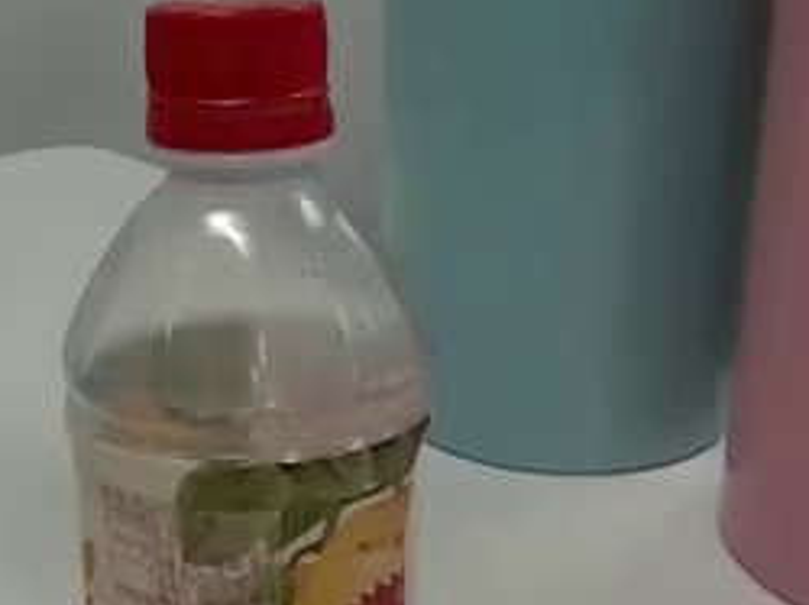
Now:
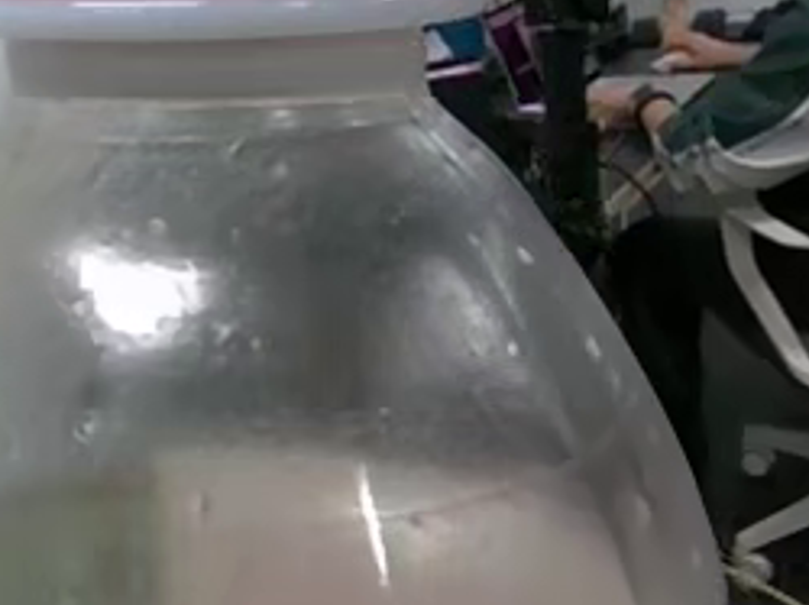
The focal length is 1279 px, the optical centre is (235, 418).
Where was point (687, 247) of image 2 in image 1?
out of view
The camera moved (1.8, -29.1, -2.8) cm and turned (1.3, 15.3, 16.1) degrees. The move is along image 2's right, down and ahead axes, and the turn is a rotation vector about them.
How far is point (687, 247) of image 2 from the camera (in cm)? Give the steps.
Match in image 1: out of view, so can't triangulate
Depth ≈ 224.0 cm
